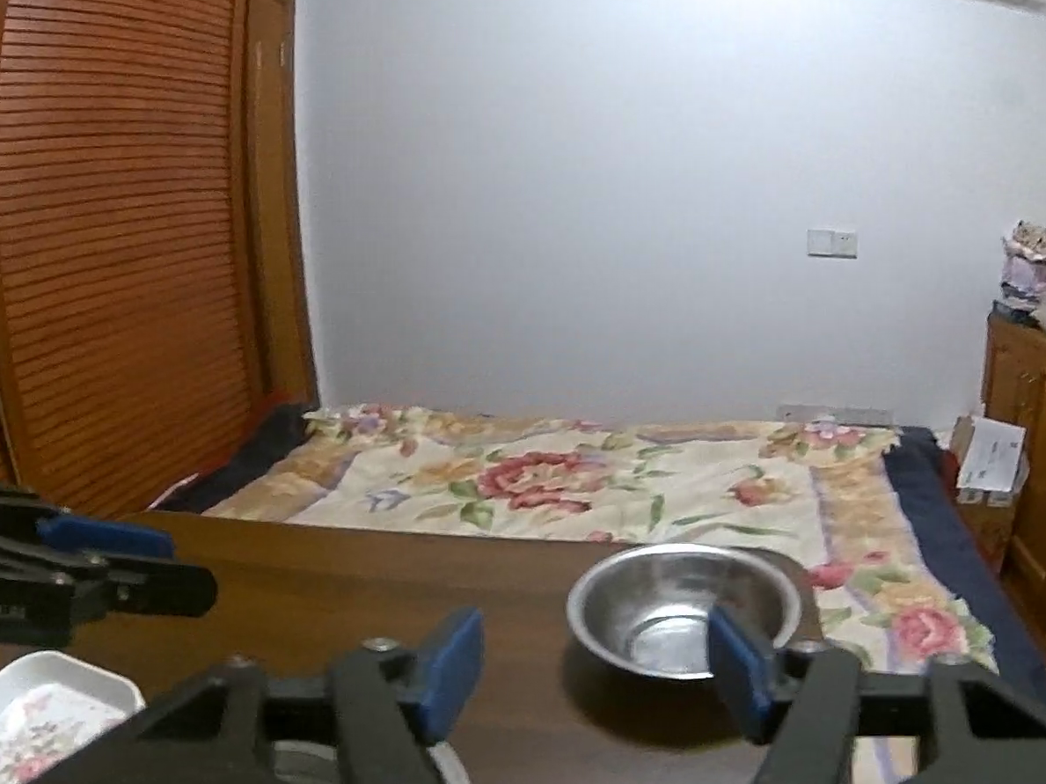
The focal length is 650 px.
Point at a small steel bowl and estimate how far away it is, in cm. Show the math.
Location: (640, 609)
Opposite edges: (566, 611), (800, 611)
Apparent size = 800 - 566 = 234 px
Real size ≈ 13.5 cm
Depth = focal length * real size / apparent size = 650 * 13.5 / 234 = 37.5 cm
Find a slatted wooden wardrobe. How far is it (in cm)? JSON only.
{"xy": [78, 331], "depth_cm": 87.8}
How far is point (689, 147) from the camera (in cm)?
198.0
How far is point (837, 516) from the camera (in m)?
1.124
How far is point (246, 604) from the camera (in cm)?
43.7
